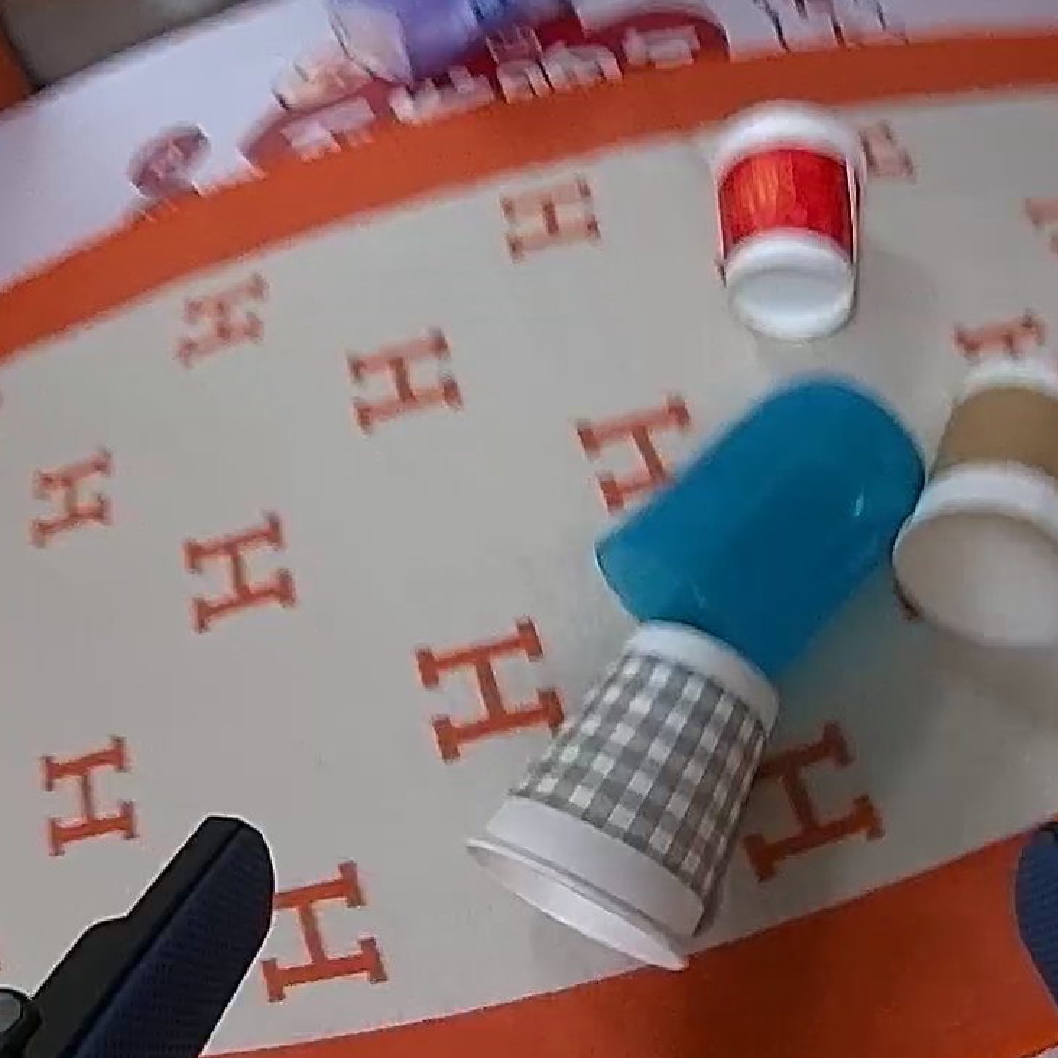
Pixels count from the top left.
In the camera image, which one lacks the other on its right side: the red paper cup @ (785, 166) or the gingham paper cup @ (617, 833)?
1. the gingham paper cup
2. the red paper cup
Answer: 2
If you sort the red paper cup @ (785, 166) and the gingham paper cup @ (617, 833) by x ascending, which is at index 0, the red paper cup @ (785, 166) or the gingham paper cup @ (617, 833)?
1. the red paper cup
2. the gingham paper cup
Answer: 2
Towing the gingham paper cup @ (617, 833) and the red paper cup @ (785, 166) away from the lens together, is the gingham paper cup @ (617, 833) the trailing one?
1. no
2. yes
Answer: 2
With view-space z negative in front of the camera, would the gingham paper cup @ (617, 833) or the red paper cup @ (785, 166) have a z of smaller magnitude? Choose the gingham paper cup @ (617, 833) or the red paper cup @ (785, 166).
1. the red paper cup
2. the gingham paper cup
Answer: 2
